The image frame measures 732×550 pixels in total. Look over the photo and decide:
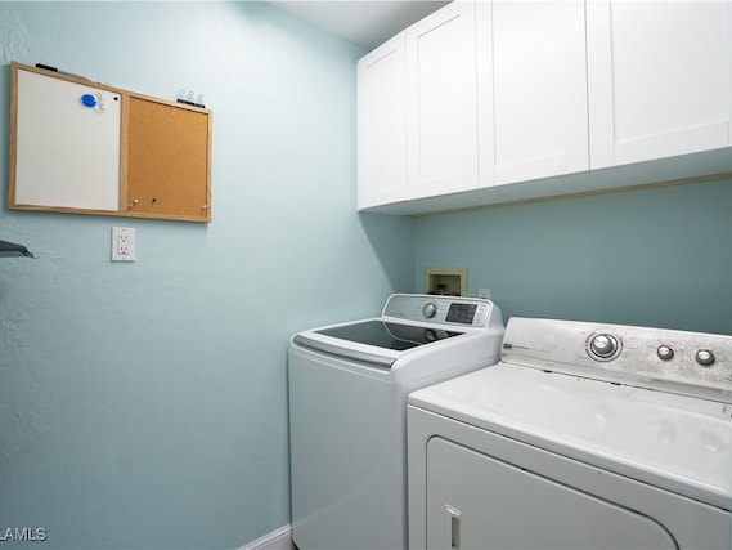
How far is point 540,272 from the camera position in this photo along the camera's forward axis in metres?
1.79

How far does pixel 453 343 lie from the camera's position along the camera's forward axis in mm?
1403

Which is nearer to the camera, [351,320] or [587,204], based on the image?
[587,204]

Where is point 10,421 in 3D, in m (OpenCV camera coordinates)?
(-1.12, 0.46, 1.21)

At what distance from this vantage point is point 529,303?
1835mm

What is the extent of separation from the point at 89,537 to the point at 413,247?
1.98 m

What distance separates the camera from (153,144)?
4.71ft

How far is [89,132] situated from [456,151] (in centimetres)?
134

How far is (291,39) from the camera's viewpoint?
1.81 m

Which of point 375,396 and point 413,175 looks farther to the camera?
point 413,175

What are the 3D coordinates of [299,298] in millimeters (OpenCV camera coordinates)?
(-325, 113, 1847)

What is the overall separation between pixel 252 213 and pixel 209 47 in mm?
693

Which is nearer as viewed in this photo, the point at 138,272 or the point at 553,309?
the point at 138,272

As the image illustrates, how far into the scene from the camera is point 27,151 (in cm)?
122

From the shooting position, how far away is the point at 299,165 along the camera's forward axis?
184 centimetres

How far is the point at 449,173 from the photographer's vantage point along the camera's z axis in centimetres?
158

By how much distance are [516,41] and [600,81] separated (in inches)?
13.8

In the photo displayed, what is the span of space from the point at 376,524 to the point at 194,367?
35.9 inches

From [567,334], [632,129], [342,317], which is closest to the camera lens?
[632,129]

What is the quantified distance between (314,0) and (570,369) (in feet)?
6.21

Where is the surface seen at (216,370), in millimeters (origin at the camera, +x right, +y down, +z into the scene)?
(-630, 402, 1606)

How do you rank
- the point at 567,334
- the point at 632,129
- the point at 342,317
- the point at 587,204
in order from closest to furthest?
the point at 632,129, the point at 567,334, the point at 587,204, the point at 342,317

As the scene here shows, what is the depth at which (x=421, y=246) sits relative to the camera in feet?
7.73
